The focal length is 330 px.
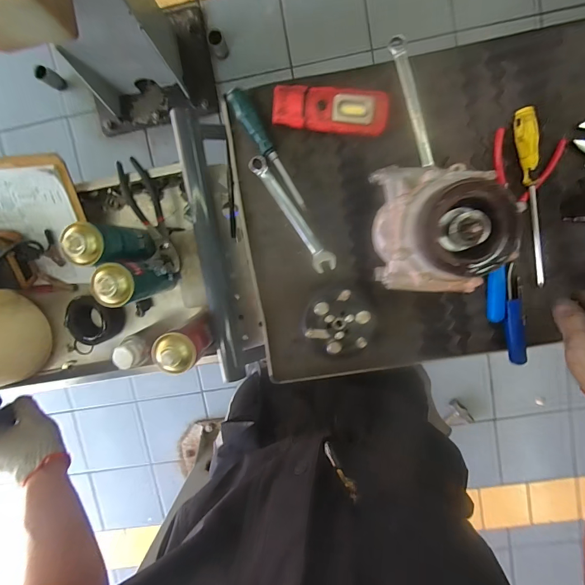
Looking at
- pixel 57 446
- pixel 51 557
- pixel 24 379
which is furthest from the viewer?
pixel 24 379

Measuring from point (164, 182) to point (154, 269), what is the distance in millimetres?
177

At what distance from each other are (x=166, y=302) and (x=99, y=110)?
109.3cm

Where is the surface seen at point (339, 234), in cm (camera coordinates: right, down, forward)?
(7.2, -8.9, 51.0)

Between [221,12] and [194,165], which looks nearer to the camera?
[194,165]

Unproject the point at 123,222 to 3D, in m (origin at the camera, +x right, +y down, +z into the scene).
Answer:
(-0.314, -0.131, 0.620)

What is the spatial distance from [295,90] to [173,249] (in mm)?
317

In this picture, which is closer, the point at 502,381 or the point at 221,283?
the point at 221,283

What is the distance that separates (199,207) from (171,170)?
0.405 ft

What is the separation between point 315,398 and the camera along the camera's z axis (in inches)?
19.82

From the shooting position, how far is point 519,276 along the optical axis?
0.52m

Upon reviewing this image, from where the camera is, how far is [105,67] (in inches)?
42.81

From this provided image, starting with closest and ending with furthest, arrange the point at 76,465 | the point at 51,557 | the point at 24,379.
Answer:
1. the point at 51,557
2. the point at 24,379
3. the point at 76,465

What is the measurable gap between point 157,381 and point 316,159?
1237 millimetres

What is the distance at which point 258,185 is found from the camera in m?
0.50

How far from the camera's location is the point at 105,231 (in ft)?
1.57

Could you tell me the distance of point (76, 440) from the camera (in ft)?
4.72

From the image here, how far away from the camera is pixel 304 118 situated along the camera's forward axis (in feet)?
1.52

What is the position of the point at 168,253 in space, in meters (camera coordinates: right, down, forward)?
(-0.215, -0.067, 0.577)

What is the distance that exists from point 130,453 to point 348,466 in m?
1.55

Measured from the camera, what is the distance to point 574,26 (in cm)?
45.2

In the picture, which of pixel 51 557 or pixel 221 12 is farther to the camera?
pixel 221 12

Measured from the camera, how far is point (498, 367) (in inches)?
54.24
